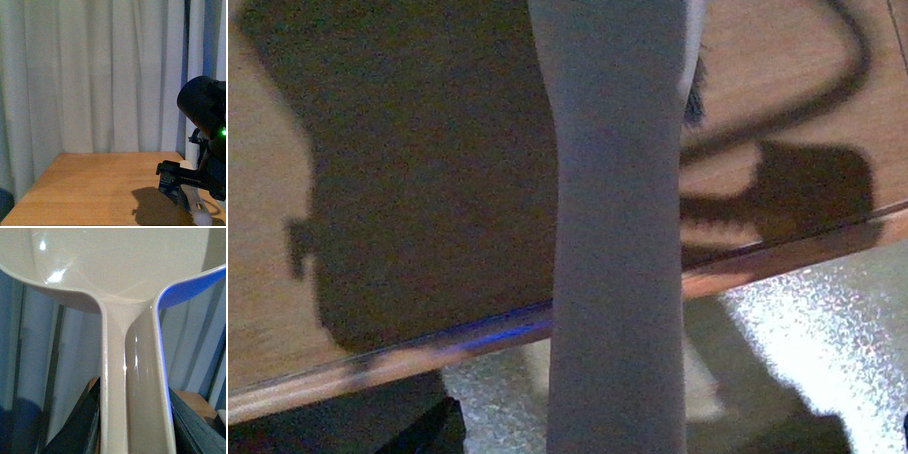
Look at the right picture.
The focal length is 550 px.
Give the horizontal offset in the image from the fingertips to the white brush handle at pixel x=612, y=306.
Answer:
1.2cm left.
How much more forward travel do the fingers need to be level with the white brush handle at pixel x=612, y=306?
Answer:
1.0cm.
